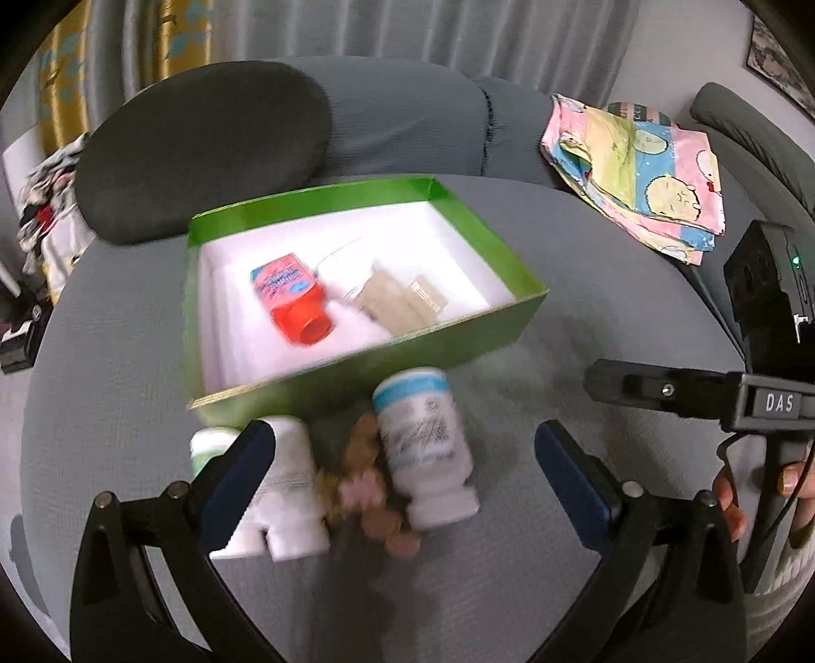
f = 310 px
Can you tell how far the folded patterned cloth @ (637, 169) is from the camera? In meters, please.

0.513 meters

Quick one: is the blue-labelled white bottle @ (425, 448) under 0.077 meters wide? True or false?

True

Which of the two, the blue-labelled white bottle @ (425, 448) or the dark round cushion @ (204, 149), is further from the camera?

The dark round cushion

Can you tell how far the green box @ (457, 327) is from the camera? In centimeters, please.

18.0 centimeters

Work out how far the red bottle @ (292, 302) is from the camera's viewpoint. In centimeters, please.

20.3 centimeters

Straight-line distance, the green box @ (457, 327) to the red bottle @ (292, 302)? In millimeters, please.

113 millimeters

